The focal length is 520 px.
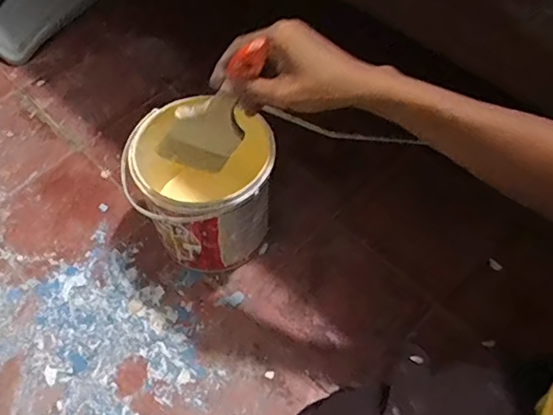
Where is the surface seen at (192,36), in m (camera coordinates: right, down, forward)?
(-0.165, -0.335, 1.014)

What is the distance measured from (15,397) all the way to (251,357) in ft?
1.005

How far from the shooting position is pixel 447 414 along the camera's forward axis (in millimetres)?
344

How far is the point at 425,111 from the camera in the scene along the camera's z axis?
41.9 cm

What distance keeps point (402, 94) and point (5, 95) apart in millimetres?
779

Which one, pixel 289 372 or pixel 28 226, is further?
pixel 28 226

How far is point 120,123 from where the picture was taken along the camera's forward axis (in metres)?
0.885

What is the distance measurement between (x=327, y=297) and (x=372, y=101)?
0.375m

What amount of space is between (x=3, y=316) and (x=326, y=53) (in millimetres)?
571

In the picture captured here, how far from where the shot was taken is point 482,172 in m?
0.440

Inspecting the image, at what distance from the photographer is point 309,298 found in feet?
2.402

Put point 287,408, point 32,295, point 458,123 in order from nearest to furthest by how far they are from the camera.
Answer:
point 458,123 < point 287,408 < point 32,295

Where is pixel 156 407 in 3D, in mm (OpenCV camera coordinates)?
(-152, 254, 653)

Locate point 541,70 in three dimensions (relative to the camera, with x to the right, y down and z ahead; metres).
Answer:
(0.251, -0.130, 0.507)

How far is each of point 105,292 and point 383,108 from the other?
1.597ft

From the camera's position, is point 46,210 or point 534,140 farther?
point 46,210

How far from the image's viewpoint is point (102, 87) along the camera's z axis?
0.927 m

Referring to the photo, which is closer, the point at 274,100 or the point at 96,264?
the point at 274,100

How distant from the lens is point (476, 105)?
423 millimetres

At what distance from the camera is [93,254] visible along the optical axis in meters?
0.762

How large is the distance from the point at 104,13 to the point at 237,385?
749mm

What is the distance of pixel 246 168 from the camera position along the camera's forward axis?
767 millimetres

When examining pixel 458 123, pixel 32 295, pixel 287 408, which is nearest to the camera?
pixel 458 123
